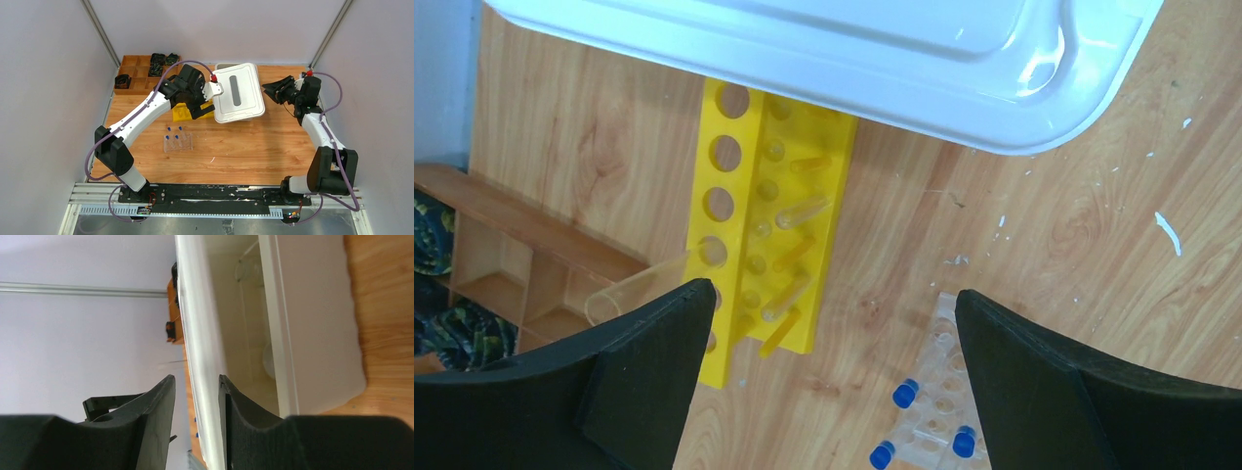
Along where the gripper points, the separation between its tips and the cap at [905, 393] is 1.6 centimetres.
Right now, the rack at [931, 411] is 24.7 centimetres from the gripper tips.
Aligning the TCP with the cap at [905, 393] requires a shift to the right.
